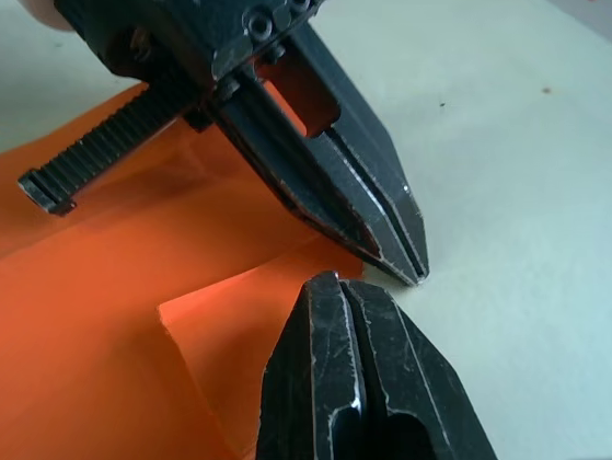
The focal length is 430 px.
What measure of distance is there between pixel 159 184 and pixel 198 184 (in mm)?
12

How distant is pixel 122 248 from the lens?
12.1 cm

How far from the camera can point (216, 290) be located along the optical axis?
0.11 m

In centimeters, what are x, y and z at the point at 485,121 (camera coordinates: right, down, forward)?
(6.9, -4.2, 16.4)

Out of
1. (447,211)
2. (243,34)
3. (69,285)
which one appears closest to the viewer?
(243,34)

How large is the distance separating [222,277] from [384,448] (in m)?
0.07

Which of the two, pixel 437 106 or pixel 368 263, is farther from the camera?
pixel 437 106

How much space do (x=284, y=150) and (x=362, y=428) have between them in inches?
2.74

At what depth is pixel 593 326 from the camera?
119 mm

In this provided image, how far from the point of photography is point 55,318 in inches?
4.19

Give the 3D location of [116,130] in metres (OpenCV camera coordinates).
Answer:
(-0.049, -0.026, 0.111)

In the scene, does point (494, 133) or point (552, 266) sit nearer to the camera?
point (552, 266)

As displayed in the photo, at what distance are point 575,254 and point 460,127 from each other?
6.1 cm

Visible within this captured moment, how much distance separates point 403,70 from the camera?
17.7 cm

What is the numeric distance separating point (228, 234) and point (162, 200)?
23 millimetres

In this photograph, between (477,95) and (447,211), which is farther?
(477,95)

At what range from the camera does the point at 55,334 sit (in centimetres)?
10.4

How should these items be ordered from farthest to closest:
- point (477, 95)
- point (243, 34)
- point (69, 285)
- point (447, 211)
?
1. point (477, 95)
2. point (447, 211)
3. point (69, 285)
4. point (243, 34)

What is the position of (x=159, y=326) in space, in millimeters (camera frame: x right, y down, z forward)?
(-37, 24, 108)

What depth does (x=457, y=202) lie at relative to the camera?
0.14 meters

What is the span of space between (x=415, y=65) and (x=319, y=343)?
0.487 feet

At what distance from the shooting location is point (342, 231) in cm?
11.1

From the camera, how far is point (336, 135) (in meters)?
0.10
